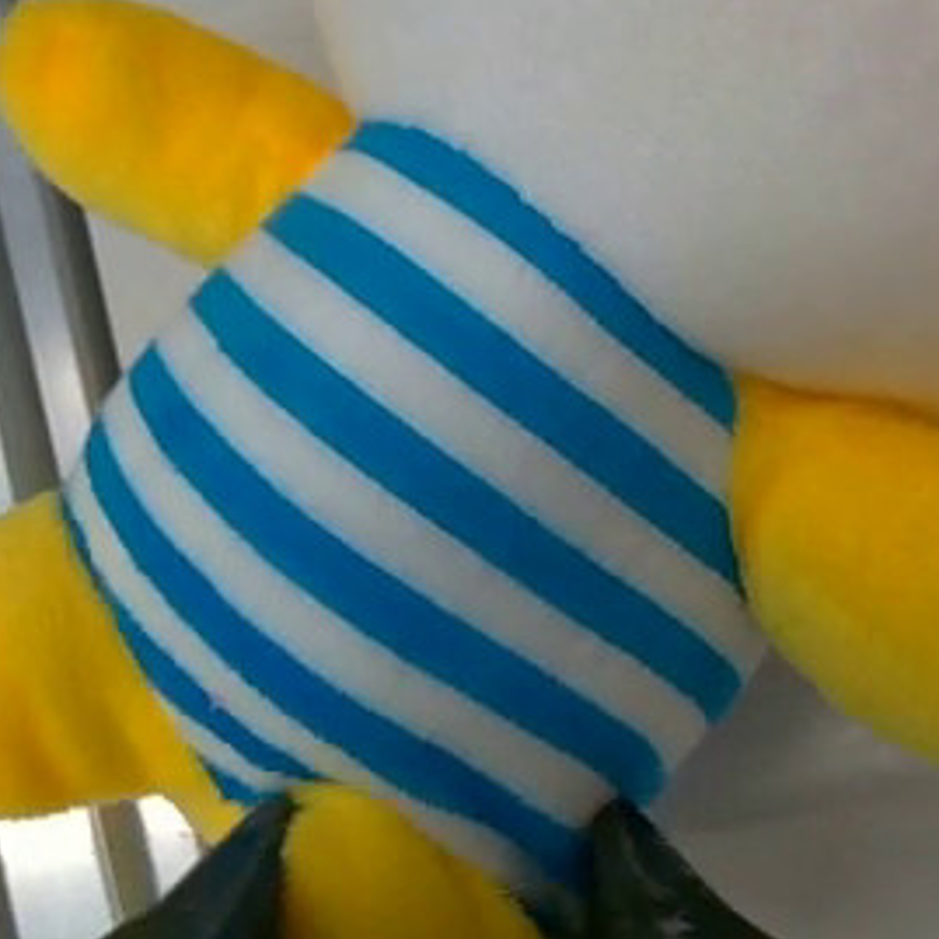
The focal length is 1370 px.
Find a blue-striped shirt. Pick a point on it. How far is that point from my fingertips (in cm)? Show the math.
Where the fingertips would meet: pixel (447, 829), depth ≈ 14.9 cm
Blue-striped shirt: pixel (399, 500), depth ≈ 12.1 cm
Forward = object depth - fingertip depth = 12.1 - 14.9 = -2.8 cm
Right of the fingertips ≈ -0.4 cm
Down from the fingertips ≈ -3.3 cm
Distance = √(forward² + right² + down²) = √((-2.8)² + (-0.4)² + (-3.3)²) = 4.3 cm
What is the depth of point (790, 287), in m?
0.113
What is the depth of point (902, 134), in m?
0.104
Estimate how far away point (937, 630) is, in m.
0.111
